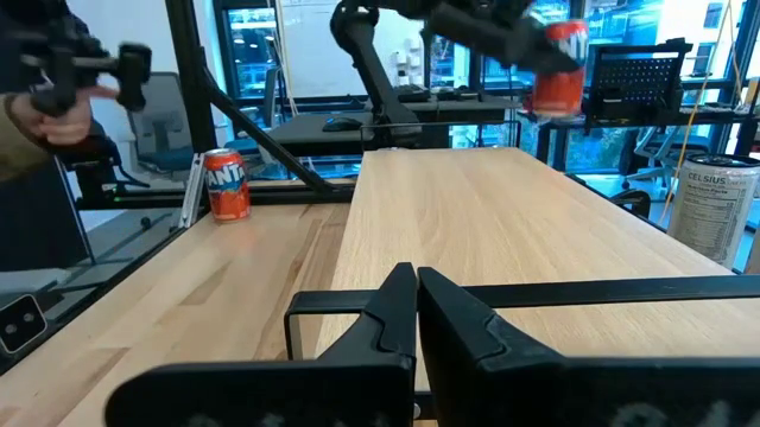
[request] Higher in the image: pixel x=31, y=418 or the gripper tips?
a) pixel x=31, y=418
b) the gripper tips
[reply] b) the gripper tips
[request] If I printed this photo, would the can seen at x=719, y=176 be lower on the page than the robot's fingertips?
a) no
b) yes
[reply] a) no
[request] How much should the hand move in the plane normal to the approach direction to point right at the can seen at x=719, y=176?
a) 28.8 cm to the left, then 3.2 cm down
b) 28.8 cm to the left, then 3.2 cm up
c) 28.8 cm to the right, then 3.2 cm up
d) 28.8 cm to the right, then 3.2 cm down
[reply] d) 28.8 cm to the right, then 3.2 cm down
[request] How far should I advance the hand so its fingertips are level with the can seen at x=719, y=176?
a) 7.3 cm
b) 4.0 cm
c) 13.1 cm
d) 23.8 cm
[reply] d) 23.8 cm
